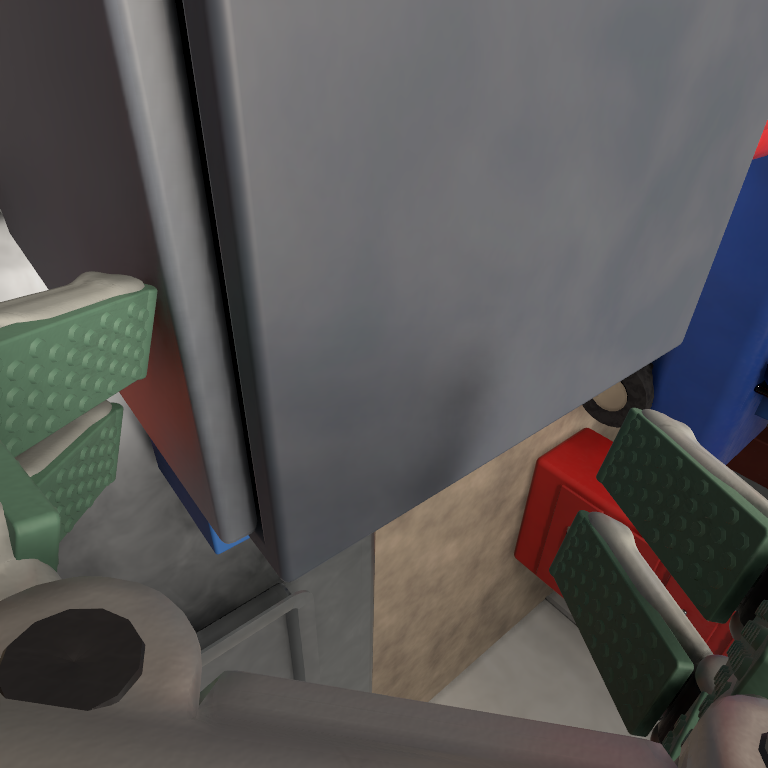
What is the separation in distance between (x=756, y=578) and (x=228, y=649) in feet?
2.172

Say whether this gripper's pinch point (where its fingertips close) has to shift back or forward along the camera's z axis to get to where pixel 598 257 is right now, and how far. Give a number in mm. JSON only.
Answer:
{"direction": "forward", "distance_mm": 41}

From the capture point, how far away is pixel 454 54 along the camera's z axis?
0.331 feet

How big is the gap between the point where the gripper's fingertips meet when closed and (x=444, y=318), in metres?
0.036

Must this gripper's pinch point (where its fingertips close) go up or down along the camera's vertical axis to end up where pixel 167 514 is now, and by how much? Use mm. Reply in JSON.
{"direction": "down", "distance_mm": 118}

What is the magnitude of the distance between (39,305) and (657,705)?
127 millimetres

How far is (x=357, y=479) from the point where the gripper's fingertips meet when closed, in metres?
0.018

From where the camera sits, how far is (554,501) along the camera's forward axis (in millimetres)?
3303

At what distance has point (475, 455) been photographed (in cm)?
17.8

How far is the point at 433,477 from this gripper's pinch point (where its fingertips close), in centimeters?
4.5

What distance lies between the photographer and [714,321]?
2.601 m

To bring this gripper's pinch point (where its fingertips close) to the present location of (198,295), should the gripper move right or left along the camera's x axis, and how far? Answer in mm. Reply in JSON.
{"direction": "left", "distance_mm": 33}

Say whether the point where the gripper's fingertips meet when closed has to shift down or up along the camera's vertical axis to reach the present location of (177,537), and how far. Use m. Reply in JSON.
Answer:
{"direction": "down", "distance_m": 0.148}

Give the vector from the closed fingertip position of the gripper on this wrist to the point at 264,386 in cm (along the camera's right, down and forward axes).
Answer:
(-2.1, -1.3, -2.0)

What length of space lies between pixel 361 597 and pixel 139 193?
867mm

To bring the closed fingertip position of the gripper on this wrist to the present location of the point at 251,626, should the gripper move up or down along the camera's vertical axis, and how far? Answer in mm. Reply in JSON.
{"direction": "down", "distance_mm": 276}

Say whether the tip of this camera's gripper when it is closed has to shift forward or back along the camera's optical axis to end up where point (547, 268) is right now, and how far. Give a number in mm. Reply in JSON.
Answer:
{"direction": "forward", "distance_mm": 26}

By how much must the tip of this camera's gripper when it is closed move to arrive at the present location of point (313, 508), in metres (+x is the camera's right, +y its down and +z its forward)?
(-0.015, 0.018, 0.007)

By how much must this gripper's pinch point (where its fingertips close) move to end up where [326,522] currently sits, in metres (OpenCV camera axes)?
(-0.012, 0.023, 0.014)

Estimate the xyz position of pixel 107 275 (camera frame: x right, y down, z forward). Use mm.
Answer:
(-53, -21, 103)
